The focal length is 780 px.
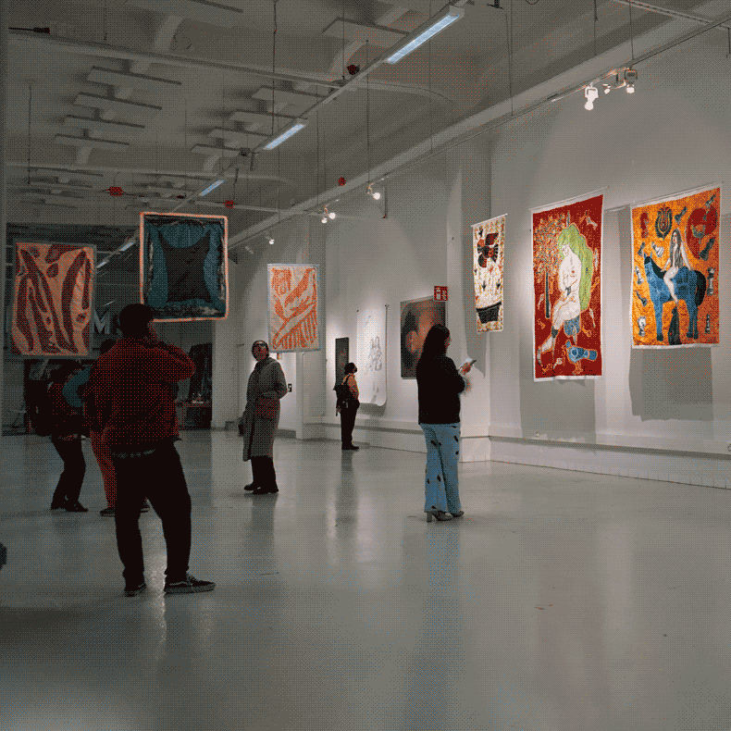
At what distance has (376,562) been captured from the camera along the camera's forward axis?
210 inches

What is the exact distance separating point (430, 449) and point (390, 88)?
7667mm

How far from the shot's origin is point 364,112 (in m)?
15.0

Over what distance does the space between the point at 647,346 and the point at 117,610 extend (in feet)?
24.0

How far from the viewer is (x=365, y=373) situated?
1672 cm

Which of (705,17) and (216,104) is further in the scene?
(216,104)

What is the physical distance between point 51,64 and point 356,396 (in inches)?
309

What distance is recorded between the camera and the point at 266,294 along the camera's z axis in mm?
21953

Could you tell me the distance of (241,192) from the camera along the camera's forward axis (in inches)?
834

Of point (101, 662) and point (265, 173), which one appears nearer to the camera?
point (101, 662)

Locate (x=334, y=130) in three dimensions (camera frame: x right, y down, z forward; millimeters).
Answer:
(-639, -4838, 16141)

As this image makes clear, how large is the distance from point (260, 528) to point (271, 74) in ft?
20.3

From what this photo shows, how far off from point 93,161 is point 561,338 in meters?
11.7

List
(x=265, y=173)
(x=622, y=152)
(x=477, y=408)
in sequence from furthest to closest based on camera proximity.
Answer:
(x=265, y=173), (x=477, y=408), (x=622, y=152)

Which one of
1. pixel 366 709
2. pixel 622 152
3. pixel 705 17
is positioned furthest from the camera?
pixel 622 152

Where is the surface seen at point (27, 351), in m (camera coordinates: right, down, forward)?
(-5.06, -0.21, 11.72)

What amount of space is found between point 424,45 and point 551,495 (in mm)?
7405

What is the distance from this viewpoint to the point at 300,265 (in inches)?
543

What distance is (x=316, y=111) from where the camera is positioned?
48.5ft

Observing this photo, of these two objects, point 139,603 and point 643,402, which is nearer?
point 139,603

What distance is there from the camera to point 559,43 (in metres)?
11.0

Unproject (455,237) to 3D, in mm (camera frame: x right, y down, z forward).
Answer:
(1519, -2157, 13172)

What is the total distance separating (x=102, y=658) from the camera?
3.44 m
